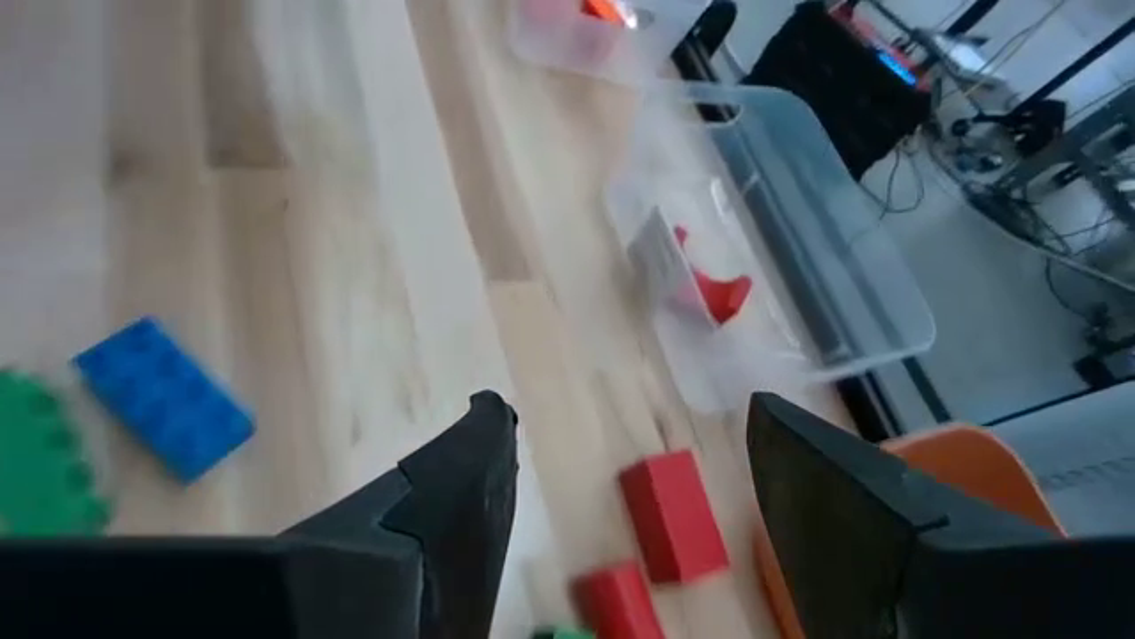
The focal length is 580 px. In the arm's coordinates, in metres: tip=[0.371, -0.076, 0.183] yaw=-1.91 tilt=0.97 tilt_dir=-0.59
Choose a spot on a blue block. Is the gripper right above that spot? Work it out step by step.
Blue block: at (148, 382)
Going straight down, the gripper lands at: (460, 576)
Gap right in the image ≈ -0.137 m
Gap up in the image ≈ 0.060 m
Image right, in the arm's axes = (cos(yaw), sin(yaw)) = (cos(-1.91), sin(-1.91)) = (-0.333, -0.943)
Image up, in the arm's axes = (-sin(yaw), cos(yaw)) = (0.943, -0.333)
Move = gap right × image right + gap up × image up = -0.137 × (-0.333, -0.943) + 0.060 × (0.943, -0.333) = (0.102, 0.109) m
Target = tip + move = (0.371, -0.076) + (0.102, 0.109) = (0.473, 0.033) m
Length of the move = √(0.102² + 0.109²) = 0.149 m
Lined up (within 0.02 m)? 0.149 ≥ 0.02, so no
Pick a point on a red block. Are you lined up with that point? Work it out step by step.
Red block: at (664, 490)
Going straight down, the gripper lands at: (460, 576)
Gap right in the image ≈ 0.091 m
Gap up in the image ≈ 0.040 m
Image right, in the arm's axes = (cos(yaw), sin(yaw)) = (cos(-1.91), sin(-1.91)) = (-0.333, -0.943)
Image up, in the arm's axes = (-sin(yaw), cos(yaw)) = (0.943, -0.333)
Move = gap right × image right + gap up × image up = 0.091 × (-0.333, -0.943) + 0.040 × (0.943, -0.333) = (0.007, -0.099) m
Target = tip + move = (0.371, -0.076) + (0.007, -0.099) = (0.378, -0.175) m
Length of the move = √(0.007² + (-0.099)²) = 0.099 m
Lined up (within 0.02 m)? 0.099 ≥ 0.02, so no
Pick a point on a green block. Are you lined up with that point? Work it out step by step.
Green block: at (54, 504)
Going straight down, the gripper lands at: (460, 576)
Gap right in the image ≈ -0.145 m
Gap up in the image ≈ 0.009 m
Image right, in the arm's axes = (cos(yaw), sin(yaw)) = (cos(-1.91), sin(-1.91)) = (-0.333, -0.943)
Image up, in the arm's axes = (-sin(yaw), cos(yaw)) = (0.943, -0.333)
Move = gap right × image right + gap up × image up = -0.145 × (-0.333, -0.943) + 0.009 × (0.943, -0.333) = (0.057, 0.134) m
Target = tip + move = (0.371, -0.076) + (0.057, 0.134) = (0.428, 0.058) m
Length of the move = √(0.057² + 0.134²) = 0.146 m
Lined up (within 0.02 m)? 0.146 ≥ 0.02, so no
